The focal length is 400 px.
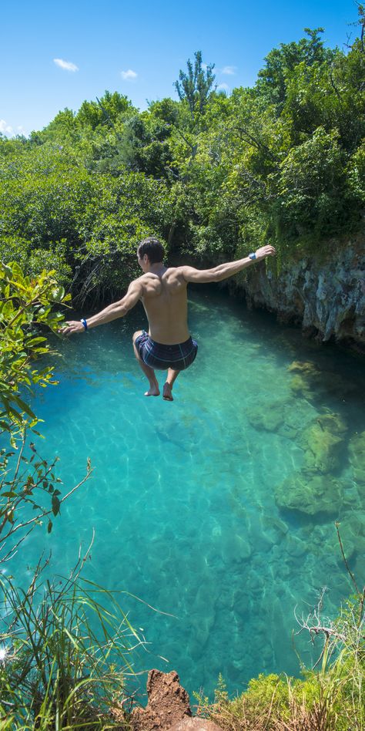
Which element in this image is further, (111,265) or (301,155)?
(111,265)

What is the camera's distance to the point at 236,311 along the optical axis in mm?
16562

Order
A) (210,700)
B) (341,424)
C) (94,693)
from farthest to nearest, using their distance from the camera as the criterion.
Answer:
(341,424) → (210,700) → (94,693)

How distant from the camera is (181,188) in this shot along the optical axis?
16.9m

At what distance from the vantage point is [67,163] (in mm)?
18969

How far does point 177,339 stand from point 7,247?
31.2ft

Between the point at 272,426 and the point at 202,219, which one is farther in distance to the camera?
the point at 202,219

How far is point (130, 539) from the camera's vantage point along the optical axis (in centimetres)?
724

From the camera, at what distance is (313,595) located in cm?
642

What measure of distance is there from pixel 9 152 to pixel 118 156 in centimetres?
1334

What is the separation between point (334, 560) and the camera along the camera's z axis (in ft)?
22.8

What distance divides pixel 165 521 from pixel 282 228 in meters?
9.08

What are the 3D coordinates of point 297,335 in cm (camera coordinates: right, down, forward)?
(408, -105, 1408)

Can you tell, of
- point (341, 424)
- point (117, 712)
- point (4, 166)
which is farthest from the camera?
point (4, 166)

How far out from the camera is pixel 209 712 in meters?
3.68

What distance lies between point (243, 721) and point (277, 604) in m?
3.20

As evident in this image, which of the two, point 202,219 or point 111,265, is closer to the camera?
point 111,265

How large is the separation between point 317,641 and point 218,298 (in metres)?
14.2

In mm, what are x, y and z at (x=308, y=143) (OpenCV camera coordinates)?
(3174, -5601, 10023)

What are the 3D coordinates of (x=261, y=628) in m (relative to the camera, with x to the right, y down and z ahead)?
(1.19, 3.95, 5.99)

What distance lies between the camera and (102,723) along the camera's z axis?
271 centimetres

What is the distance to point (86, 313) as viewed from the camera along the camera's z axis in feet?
51.2

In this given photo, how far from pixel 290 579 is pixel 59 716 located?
5.13 m
